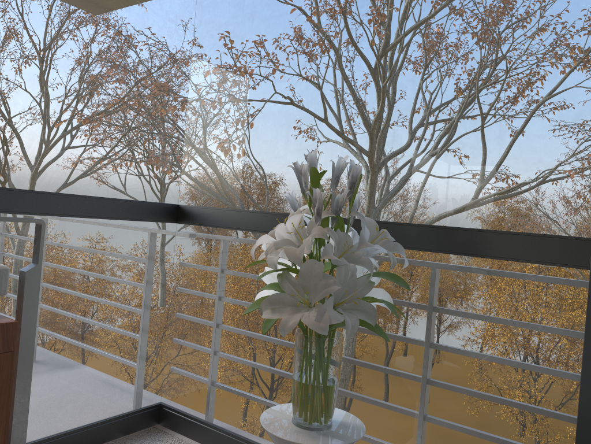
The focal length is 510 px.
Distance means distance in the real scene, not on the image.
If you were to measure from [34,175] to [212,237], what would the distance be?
54.2 ft

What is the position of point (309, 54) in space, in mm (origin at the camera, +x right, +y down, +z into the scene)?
(473, -5420, 17126)

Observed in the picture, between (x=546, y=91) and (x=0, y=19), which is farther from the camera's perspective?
(x=0, y=19)

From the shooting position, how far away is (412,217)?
13793mm

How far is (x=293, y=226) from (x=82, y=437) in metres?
1.49

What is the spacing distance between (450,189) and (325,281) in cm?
262

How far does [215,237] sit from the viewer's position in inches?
289

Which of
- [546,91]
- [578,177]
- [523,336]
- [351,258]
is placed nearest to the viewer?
[351,258]

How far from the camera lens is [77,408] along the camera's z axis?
630 centimetres

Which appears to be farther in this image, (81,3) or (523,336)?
(523,336)

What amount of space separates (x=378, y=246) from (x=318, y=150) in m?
3.10

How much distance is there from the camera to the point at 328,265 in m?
1.64

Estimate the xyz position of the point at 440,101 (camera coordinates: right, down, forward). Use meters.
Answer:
(1.08, -0.86, 3.84)

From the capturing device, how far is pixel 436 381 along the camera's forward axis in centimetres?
518

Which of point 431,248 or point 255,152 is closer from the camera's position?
point 431,248

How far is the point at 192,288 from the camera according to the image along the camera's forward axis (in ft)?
170

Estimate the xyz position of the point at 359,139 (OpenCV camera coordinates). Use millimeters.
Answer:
(532, -637, 4228)

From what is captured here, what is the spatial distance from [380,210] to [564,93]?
1112cm

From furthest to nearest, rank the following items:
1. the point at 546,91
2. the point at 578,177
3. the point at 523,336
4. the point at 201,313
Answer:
the point at 201,313 → the point at 523,336 → the point at 546,91 → the point at 578,177

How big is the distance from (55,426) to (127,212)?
16.2ft

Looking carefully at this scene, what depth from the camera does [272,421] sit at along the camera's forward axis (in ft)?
4.82

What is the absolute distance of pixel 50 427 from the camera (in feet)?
19.4

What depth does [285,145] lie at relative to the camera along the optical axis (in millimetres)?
4650
